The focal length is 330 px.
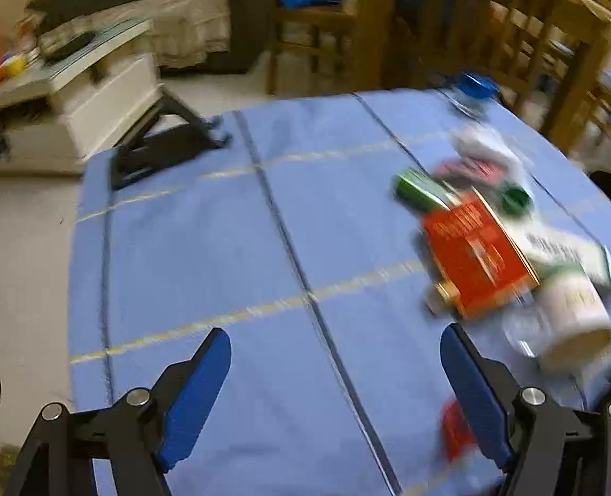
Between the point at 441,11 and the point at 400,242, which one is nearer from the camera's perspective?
the point at 400,242

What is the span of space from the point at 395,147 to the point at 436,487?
333 mm

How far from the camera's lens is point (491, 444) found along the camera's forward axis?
6.1cm

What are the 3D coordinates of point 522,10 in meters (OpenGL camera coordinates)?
(0.561, 0.640, -0.555)

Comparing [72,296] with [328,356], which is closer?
[328,356]

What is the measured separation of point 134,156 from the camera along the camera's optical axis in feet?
1.081

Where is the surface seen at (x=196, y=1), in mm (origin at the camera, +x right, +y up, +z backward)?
(-546, 1156, -1164)

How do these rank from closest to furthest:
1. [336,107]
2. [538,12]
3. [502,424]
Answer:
[502,424]
[336,107]
[538,12]

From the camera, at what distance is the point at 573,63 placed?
66.4 cm

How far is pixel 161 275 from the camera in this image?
0.817 ft

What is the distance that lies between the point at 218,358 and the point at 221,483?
12.4 cm

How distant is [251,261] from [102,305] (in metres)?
0.133

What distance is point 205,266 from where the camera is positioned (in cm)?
25.5

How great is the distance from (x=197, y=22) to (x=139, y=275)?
1.526m

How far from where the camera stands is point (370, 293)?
0.240 metres

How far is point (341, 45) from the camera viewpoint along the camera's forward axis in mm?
1368

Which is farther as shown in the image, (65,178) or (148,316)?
(65,178)

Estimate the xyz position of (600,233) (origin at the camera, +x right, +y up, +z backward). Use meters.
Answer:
(0.360, 0.018, -0.281)

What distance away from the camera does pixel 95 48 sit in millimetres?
802

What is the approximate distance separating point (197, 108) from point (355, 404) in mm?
1403

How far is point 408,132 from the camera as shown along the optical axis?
37.3 cm

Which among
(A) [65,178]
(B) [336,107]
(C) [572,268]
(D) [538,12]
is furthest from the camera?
(A) [65,178]
